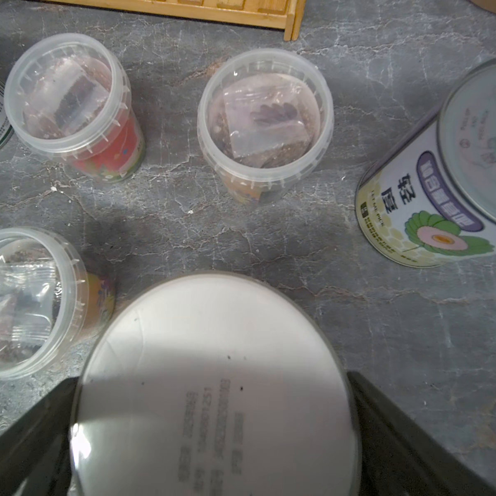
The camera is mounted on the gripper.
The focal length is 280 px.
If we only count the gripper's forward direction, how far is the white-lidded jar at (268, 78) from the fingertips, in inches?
Still 4.2 inches.
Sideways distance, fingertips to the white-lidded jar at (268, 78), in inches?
Close to 1.1 inches to the right.
